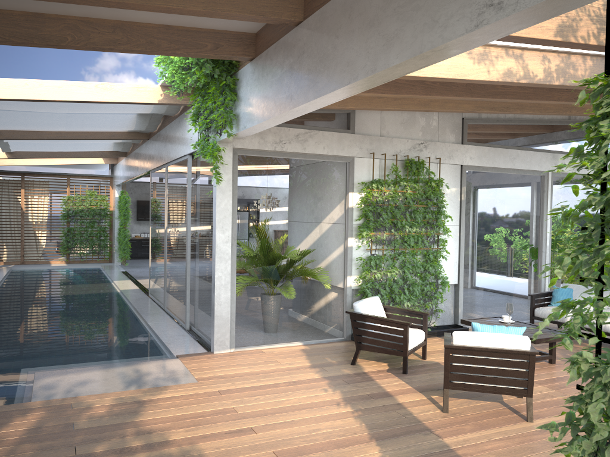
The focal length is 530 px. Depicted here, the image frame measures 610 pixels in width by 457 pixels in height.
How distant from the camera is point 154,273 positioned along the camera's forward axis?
1092cm

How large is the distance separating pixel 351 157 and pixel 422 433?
419cm

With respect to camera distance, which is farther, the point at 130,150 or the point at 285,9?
the point at 130,150

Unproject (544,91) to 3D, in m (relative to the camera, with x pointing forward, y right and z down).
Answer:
(7.23, 3.28, -1.87)

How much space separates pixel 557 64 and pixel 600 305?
4921 mm

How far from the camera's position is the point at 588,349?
2126 millimetres

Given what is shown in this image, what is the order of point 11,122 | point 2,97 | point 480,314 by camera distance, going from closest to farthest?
point 2,97 → point 480,314 → point 11,122

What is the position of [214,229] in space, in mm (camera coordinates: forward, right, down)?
(6802, -1170, 19)

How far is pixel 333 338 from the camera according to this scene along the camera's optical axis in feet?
24.8

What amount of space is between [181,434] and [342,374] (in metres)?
2.22

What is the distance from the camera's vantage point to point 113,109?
838 centimetres

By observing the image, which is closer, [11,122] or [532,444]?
[532,444]

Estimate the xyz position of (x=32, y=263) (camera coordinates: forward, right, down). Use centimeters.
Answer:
(1792, -925, 118)

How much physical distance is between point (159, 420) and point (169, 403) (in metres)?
0.43

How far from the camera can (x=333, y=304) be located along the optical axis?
7551mm

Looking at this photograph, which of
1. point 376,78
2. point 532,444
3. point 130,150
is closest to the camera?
point 376,78

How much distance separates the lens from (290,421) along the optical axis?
4.58 m

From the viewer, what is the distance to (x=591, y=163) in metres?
2.03

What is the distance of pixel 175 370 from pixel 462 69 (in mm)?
4563

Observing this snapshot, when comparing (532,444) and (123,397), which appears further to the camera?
(123,397)

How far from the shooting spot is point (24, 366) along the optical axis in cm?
637

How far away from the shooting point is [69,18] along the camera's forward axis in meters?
4.73

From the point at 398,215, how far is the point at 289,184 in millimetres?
1667
